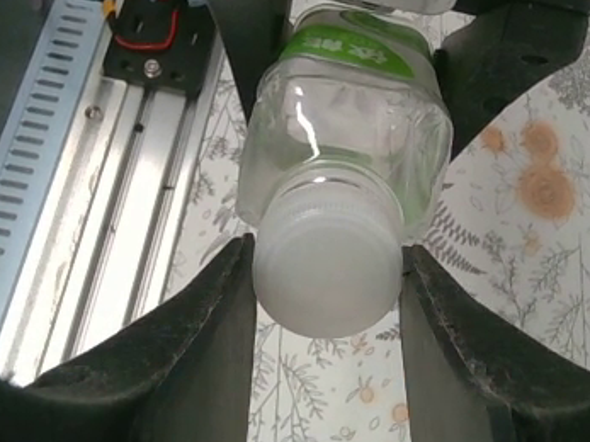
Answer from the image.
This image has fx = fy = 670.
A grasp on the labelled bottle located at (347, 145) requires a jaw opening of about 5.4 centimetres.
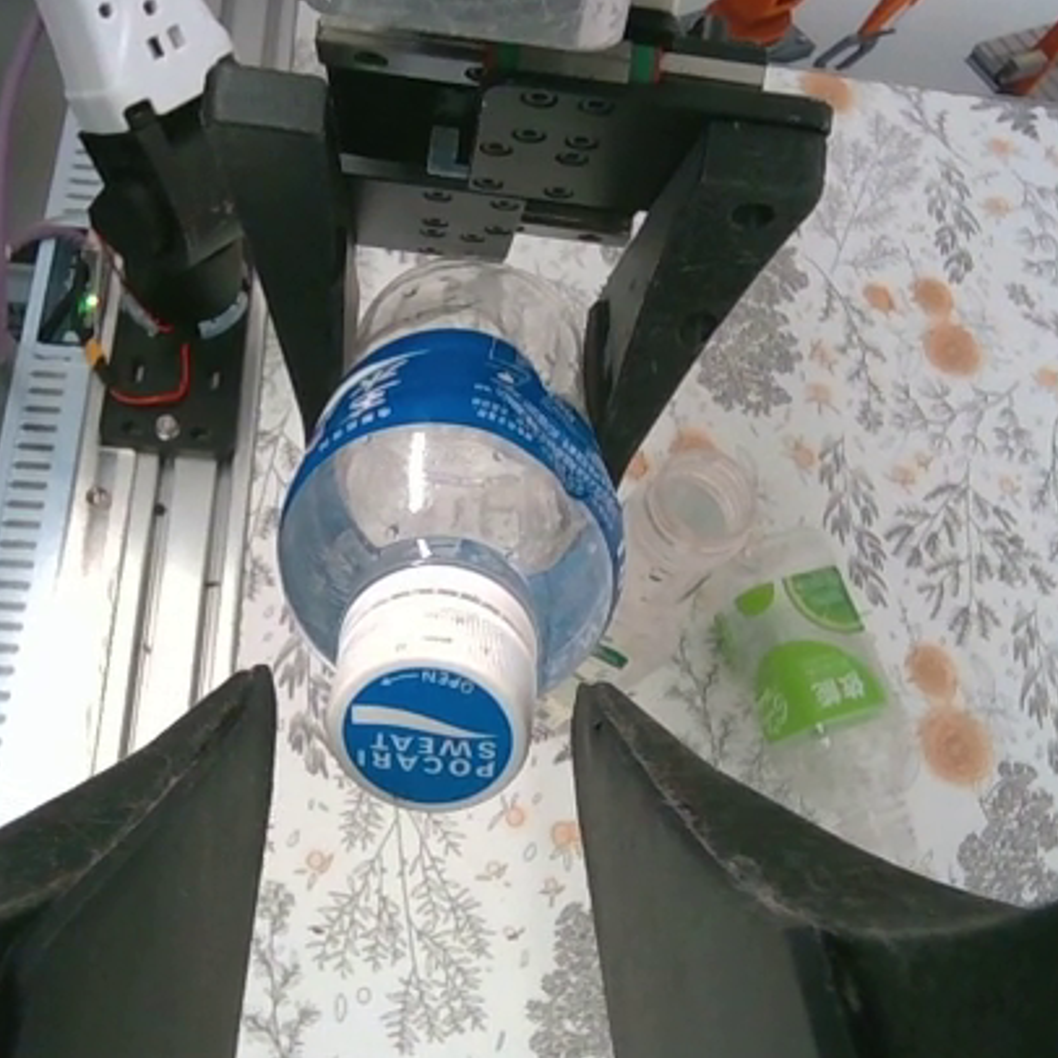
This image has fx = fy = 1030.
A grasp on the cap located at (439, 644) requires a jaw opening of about 2.8 centimetres.
